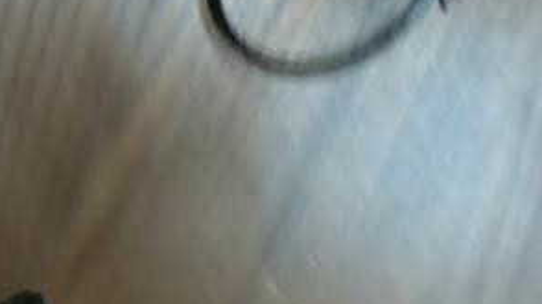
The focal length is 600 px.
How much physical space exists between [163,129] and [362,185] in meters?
0.087

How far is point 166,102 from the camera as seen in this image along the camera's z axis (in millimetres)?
222

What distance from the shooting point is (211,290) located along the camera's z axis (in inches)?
9.80

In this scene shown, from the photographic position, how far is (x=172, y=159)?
229mm

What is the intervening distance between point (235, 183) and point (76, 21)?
84mm

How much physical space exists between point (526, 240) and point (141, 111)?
0.193 meters

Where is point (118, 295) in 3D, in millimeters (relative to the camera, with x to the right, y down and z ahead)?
(-58, 55, 239)

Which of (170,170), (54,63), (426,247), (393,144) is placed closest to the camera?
(54,63)

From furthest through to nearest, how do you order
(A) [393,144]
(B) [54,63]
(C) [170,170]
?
(A) [393,144], (C) [170,170], (B) [54,63]

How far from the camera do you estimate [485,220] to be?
10.94 inches

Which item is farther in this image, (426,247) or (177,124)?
(426,247)

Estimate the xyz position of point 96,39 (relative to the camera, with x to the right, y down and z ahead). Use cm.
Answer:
(-6.0, -3.9, 21.0)

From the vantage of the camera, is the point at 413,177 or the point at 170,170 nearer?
the point at 170,170

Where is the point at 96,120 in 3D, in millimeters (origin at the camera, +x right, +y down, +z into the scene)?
(-62, -11, 218)

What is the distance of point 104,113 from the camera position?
0.218 meters

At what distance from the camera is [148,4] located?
8.30 inches

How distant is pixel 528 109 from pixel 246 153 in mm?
132

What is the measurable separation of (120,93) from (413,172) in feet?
0.417

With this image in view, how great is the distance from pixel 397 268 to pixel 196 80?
125mm

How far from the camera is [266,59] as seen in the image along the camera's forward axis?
0.228 m

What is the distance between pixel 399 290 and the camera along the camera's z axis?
0.275 meters

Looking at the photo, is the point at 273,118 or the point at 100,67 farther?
the point at 273,118

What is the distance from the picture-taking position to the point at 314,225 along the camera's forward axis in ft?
0.831
